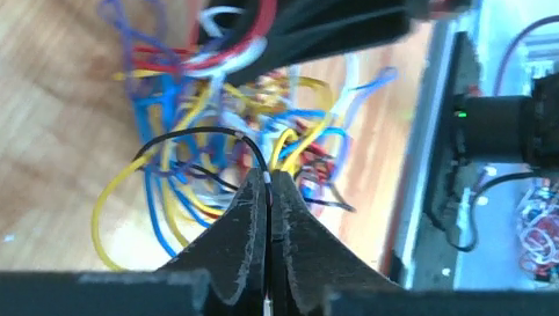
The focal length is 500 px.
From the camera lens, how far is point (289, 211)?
10.9 cm

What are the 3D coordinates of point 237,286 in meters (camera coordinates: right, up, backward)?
(-0.006, -0.018, -0.072)

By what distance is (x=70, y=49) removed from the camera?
16.7 cm

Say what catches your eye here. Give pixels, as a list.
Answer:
- cables (219, 111)

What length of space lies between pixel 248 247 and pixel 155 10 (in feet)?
0.447

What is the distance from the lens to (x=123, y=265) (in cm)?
18.9

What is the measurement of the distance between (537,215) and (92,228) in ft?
2.282

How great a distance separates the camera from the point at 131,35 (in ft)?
0.612

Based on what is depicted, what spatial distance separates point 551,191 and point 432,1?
0.676 metres

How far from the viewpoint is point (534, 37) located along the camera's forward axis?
2.496 feet

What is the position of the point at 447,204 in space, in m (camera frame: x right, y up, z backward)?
(0.151, -0.041, -0.458)

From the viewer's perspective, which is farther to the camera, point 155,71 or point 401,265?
point 401,265

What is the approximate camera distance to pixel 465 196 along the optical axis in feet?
1.638

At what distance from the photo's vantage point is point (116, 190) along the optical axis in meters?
0.185

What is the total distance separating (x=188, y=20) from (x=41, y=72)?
0.071 m

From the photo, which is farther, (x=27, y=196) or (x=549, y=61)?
(x=549, y=61)

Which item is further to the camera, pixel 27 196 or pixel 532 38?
pixel 532 38

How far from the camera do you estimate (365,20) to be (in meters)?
0.179
